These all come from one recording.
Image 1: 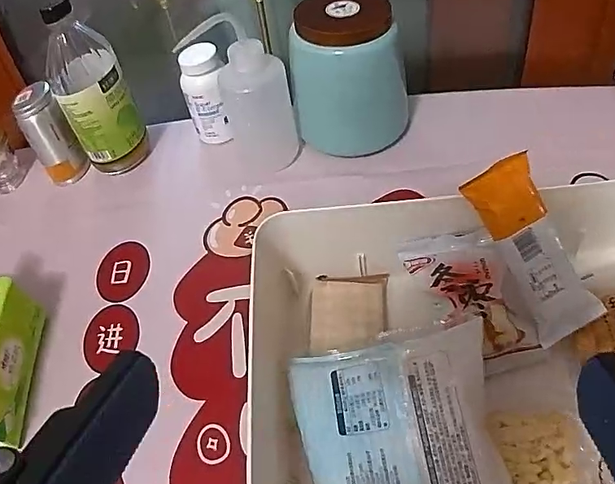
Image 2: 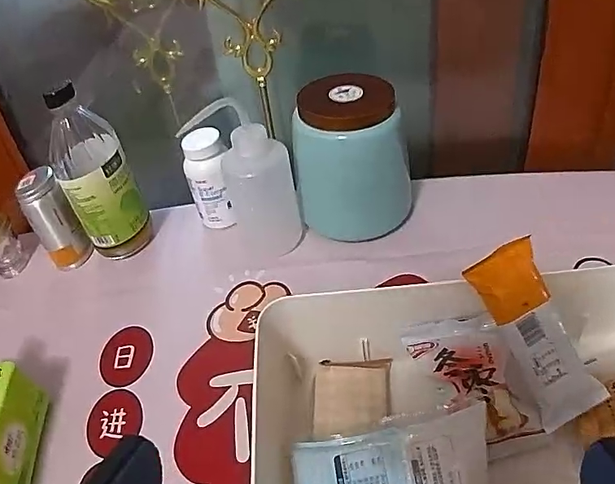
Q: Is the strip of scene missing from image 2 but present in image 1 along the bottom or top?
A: bottom
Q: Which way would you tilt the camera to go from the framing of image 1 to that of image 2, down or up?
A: up
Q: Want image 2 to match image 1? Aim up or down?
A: down
